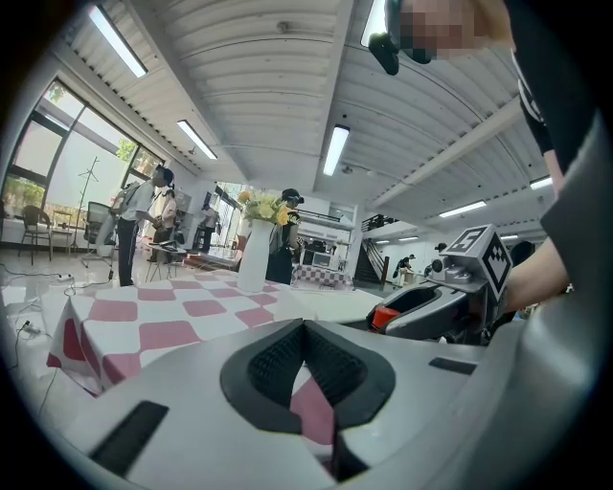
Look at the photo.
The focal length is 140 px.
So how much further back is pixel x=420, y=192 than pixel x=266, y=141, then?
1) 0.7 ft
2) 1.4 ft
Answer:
2
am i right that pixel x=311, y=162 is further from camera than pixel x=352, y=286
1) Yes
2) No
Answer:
1
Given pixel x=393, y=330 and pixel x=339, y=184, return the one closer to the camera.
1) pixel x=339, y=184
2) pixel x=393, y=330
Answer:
2
